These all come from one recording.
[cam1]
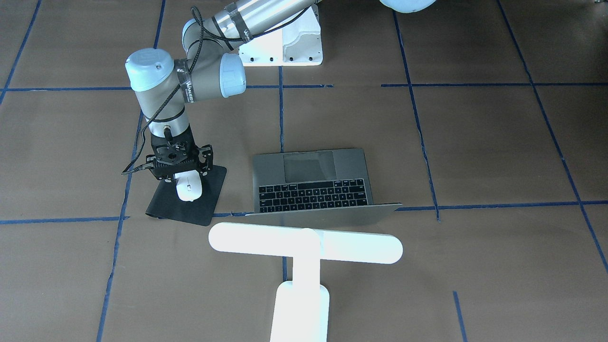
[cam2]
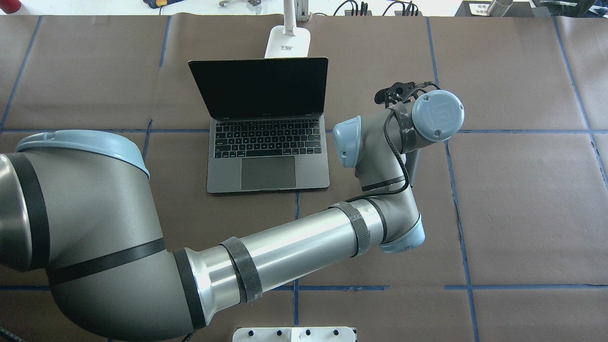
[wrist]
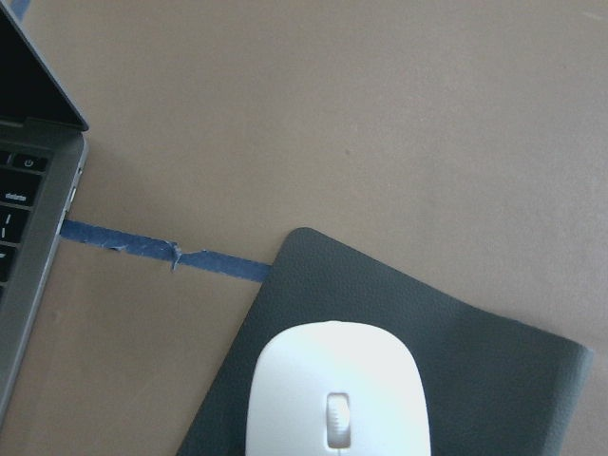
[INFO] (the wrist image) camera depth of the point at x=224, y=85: 24.7 cm.
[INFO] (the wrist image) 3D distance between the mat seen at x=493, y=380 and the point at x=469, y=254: 6.3 cm.
